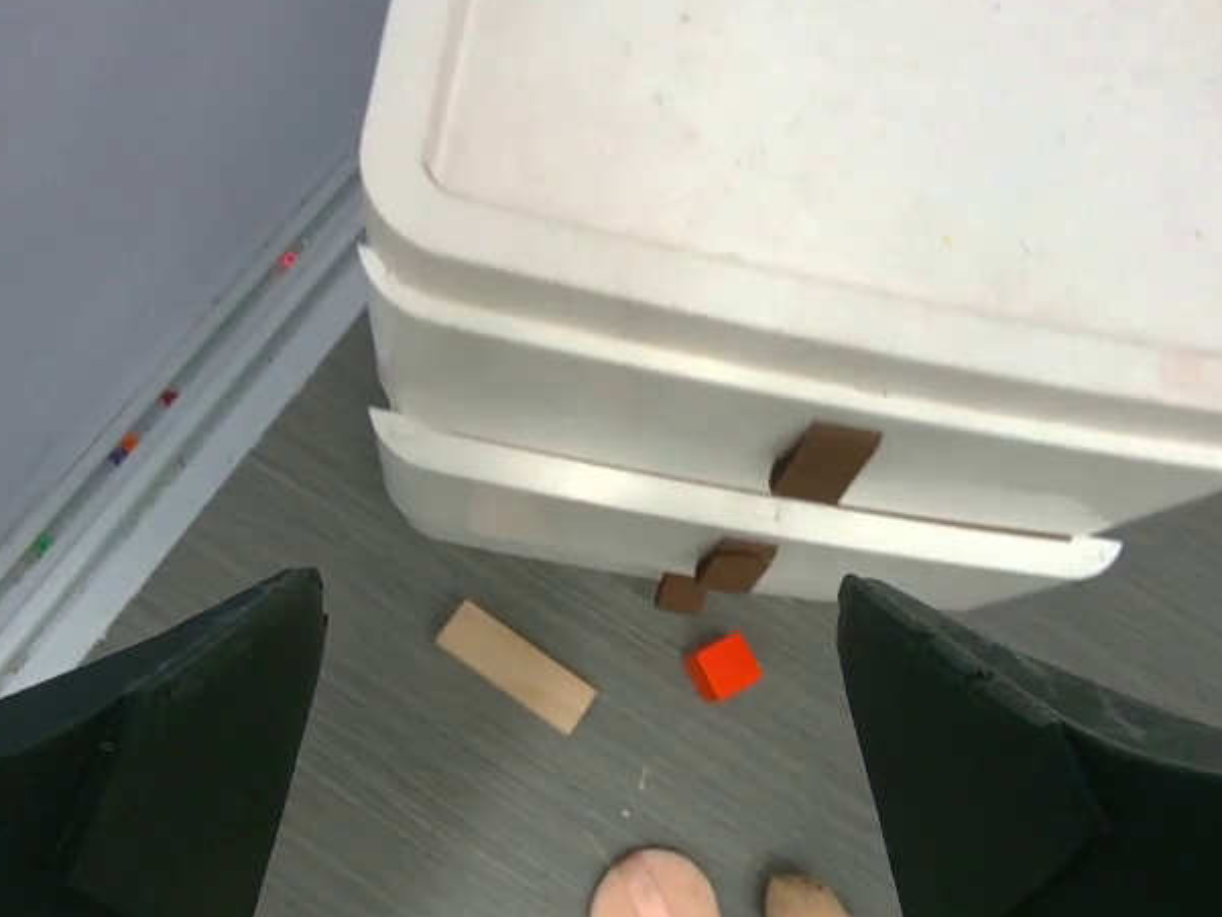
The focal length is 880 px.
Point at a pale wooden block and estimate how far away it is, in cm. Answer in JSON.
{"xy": [476, 637], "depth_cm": 40.4}
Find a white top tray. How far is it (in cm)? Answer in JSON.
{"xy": [1015, 200], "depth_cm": 23.9}
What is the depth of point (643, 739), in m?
0.42
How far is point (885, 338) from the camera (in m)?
0.21
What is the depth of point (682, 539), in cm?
31.9
